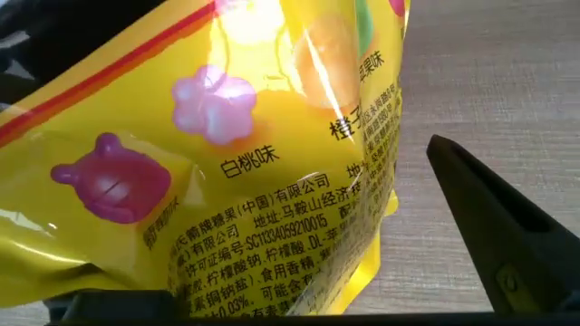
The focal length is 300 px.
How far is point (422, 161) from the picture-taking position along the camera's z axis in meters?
0.21

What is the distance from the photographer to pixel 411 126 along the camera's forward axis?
8.66 inches
